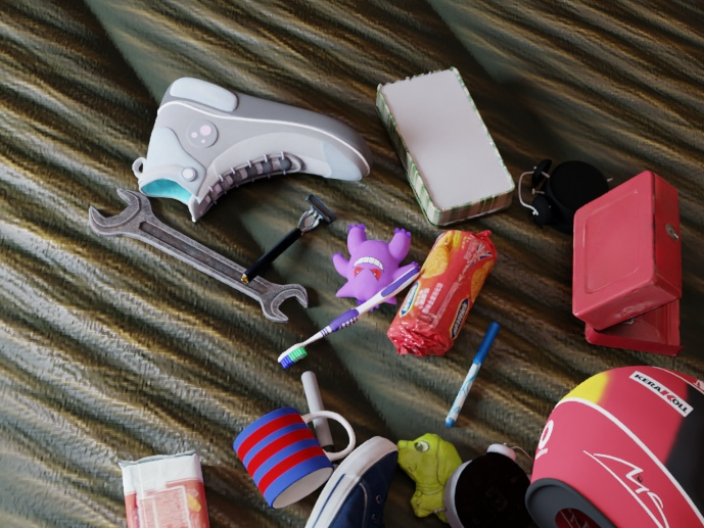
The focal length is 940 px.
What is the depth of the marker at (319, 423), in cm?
101.1
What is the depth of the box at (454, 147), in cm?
117.6
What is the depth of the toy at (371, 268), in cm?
108.2
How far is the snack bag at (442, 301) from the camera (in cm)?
107.2
